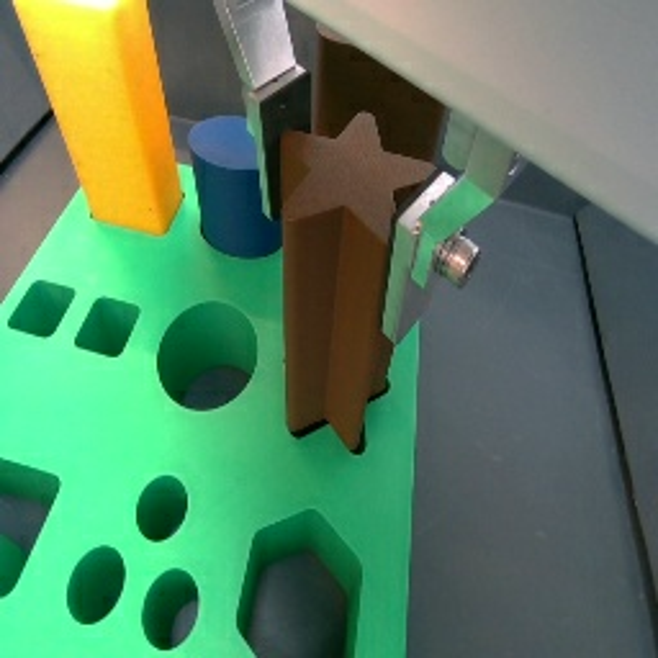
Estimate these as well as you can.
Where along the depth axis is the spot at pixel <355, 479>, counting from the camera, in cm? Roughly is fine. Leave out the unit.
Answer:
19
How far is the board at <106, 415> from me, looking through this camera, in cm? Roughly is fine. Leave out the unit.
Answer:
19
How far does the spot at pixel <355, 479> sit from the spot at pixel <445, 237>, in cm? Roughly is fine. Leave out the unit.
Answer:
11
